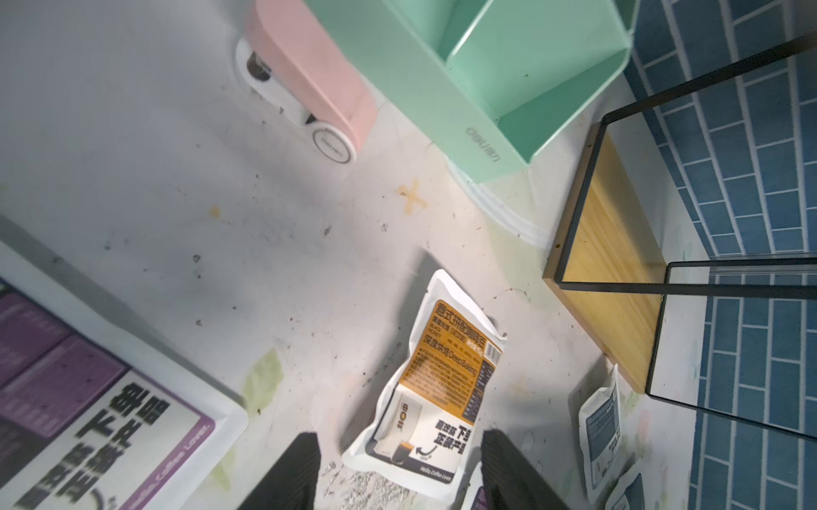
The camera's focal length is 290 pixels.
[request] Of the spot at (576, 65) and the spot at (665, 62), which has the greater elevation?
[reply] The spot at (576, 65)
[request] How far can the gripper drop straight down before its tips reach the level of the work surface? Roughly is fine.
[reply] ~7 cm
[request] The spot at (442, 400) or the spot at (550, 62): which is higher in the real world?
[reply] The spot at (550, 62)
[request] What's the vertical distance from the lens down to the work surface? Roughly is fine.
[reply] ~15 cm
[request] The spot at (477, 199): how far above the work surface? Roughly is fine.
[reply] ~0 cm
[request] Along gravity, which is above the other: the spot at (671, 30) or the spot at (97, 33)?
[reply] The spot at (671, 30)
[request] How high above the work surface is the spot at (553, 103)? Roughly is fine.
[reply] ~5 cm
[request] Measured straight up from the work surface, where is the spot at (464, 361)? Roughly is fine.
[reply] ~2 cm
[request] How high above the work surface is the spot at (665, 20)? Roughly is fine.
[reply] ~4 cm
